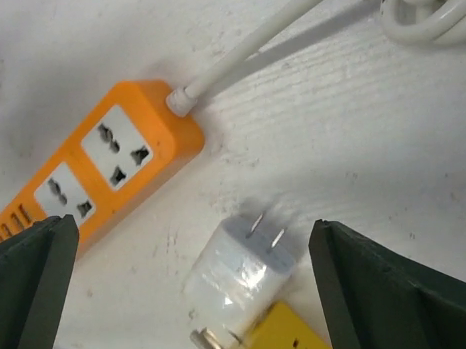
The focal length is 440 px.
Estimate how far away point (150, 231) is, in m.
0.26
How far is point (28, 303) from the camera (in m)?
0.11
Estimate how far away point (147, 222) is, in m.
0.26
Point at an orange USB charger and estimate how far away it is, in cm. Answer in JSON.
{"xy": [131, 143], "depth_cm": 21.8}
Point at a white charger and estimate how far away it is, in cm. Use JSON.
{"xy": [240, 273], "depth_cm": 20.8}
